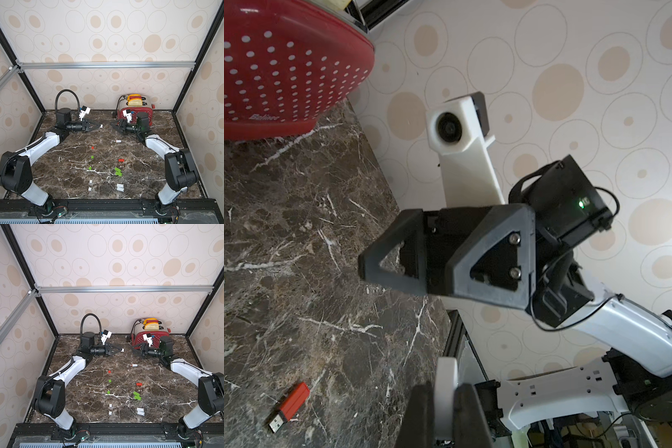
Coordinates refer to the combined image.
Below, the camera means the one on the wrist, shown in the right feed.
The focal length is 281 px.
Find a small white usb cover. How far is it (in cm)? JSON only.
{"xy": [445, 391], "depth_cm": 9.0}
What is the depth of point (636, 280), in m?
0.70
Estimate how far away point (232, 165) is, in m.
0.34
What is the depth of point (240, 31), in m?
0.21
